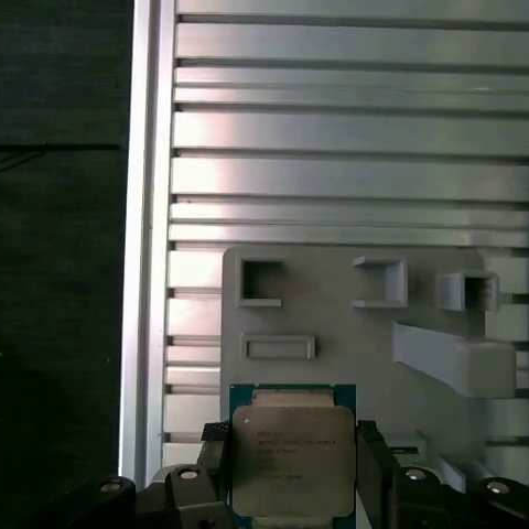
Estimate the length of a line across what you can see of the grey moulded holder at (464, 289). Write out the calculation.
Physical size ≈ 4.6 cm
Edge pixels: (436, 290), (498, 290)
Apparent size = 498 − 436 = 62 px
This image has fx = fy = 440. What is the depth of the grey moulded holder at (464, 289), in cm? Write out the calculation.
Depth = focal length × physical size ÷ apparent size = 440 × 4.6 ÷ 62 = 32.6 cm
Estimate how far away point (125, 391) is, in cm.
36.0
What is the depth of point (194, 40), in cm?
37.8
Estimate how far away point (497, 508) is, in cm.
10.0
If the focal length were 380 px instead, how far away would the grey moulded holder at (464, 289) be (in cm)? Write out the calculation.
Depth = focal length × physical size ÷ apparent size = 380 × 4.6 ÷ 62 = 28.2 cm
